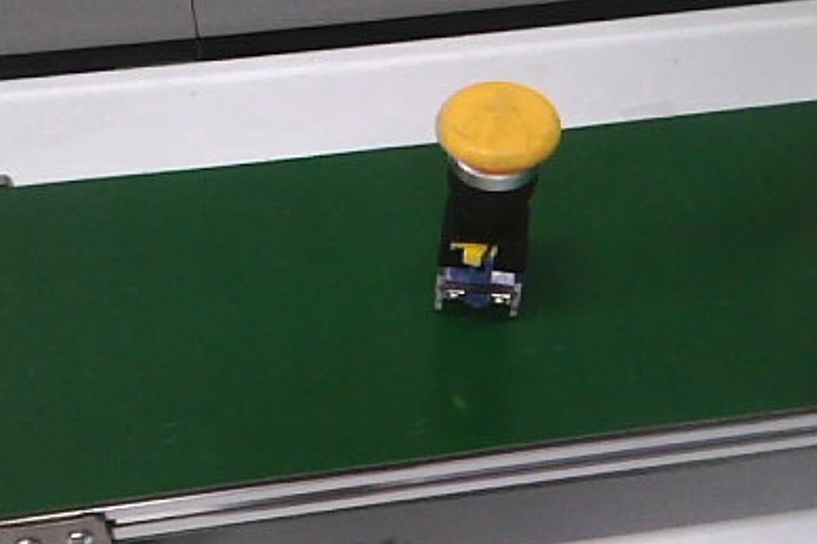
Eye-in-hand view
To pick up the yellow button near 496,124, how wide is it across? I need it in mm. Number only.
36
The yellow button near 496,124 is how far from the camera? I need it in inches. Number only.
12.2
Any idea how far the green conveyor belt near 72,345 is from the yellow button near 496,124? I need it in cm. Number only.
16.1
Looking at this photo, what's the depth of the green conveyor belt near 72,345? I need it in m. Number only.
0.355
